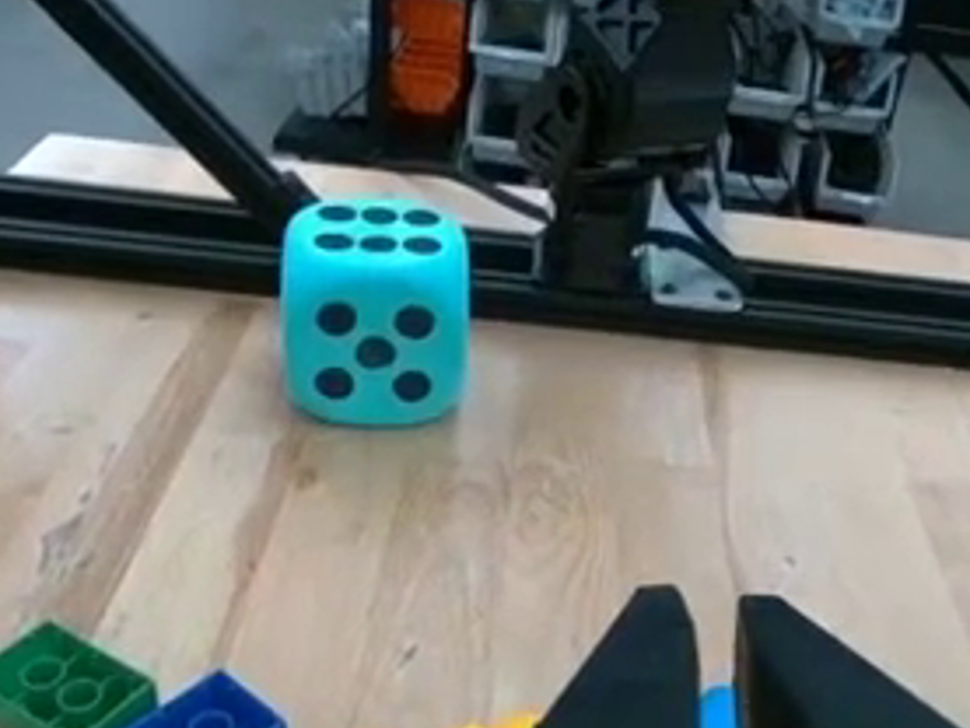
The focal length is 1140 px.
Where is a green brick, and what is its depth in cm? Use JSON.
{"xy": [61, 694], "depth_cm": 34.3}
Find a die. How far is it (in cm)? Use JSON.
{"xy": [372, 250], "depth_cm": 49.8}
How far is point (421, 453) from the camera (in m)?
0.506
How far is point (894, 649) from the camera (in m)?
0.443
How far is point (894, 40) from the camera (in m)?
2.083
